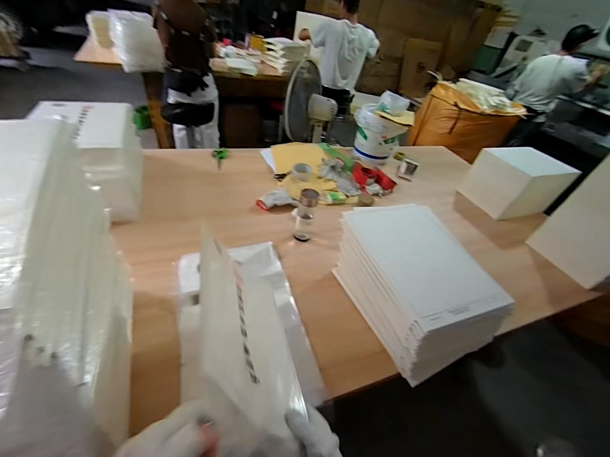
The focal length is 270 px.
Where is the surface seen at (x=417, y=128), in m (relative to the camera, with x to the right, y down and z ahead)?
(0.910, -0.807, 2.161)

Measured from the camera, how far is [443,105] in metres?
1.932

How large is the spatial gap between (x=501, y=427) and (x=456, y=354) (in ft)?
3.612

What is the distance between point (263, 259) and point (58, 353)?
57.4 centimetres

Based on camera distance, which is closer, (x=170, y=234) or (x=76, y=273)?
(x=76, y=273)

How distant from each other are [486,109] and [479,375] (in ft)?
5.524

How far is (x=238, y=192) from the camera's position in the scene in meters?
1.128

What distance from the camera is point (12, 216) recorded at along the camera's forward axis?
27.1 cm

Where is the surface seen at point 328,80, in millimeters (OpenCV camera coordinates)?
(200, -1247, 2253)

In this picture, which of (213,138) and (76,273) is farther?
(213,138)

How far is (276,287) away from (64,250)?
0.493 meters

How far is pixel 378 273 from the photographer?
65.2cm

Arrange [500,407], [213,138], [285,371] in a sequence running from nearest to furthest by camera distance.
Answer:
[285,371], [500,407], [213,138]

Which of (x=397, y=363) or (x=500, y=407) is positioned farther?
(x=500, y=407)

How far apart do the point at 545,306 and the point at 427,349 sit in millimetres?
542

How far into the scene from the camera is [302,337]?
2.223ft

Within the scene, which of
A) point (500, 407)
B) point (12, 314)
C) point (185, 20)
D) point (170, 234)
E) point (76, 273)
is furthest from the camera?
point (185, 20)

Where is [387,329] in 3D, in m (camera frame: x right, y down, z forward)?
(0.198, 0.244, 0.646)

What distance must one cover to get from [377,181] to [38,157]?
1166mm

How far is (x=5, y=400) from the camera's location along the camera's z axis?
0.176 meters

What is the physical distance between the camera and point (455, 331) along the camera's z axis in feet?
1.995

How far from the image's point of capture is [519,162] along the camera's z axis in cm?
115.3

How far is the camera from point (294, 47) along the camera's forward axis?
234.6 centimetres
